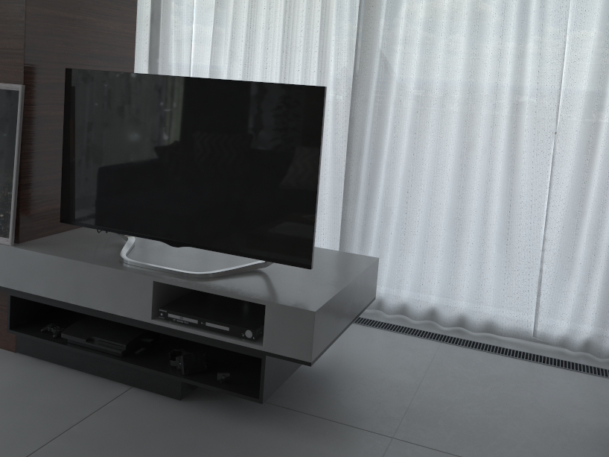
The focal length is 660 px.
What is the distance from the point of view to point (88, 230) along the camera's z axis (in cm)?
322

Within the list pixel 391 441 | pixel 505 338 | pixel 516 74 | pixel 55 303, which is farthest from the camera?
pixel 505 338

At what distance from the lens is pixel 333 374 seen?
308cm

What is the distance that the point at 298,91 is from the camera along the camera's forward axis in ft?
8.06

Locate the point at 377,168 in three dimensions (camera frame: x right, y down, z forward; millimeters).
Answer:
(415, -342, 3767)

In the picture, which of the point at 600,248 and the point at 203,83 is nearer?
the point at 203,83

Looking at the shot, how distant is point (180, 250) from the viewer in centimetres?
300

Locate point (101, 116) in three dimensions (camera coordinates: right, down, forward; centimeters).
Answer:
(-89, -48, 281)

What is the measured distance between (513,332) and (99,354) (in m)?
2.16

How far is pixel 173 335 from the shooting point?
2.61 m

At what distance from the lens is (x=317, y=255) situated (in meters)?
3.12

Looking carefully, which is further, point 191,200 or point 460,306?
point 460,306

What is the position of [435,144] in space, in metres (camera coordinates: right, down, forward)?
(0.72, -0.46, 3.62)

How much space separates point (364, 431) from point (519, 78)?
1917mm

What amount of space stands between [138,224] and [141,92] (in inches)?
22.4

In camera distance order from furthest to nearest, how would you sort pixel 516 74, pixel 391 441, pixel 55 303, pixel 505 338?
pixel 505 338 > pixel 516 74 > pixel 55 303 > pixel 391 441

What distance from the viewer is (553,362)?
137 inches

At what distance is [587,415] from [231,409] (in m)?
1.49

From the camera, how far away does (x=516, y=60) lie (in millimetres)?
3366

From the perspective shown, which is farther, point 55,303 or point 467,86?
point 467,86

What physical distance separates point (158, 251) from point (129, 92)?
28.4 inches

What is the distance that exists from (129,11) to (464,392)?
2473 mm

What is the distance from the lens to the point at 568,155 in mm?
3420
